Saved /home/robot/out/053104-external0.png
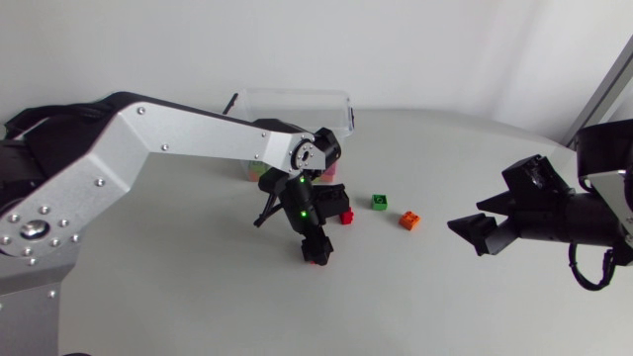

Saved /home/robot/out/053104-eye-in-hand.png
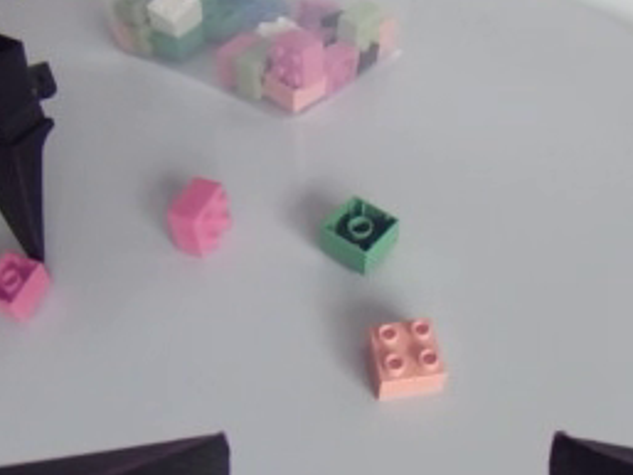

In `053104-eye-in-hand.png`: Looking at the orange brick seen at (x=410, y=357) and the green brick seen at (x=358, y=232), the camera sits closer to the orange brick.
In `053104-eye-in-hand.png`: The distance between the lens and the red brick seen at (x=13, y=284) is 26.1 cm.
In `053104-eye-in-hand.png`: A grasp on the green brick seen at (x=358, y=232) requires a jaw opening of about 3.8 cm.
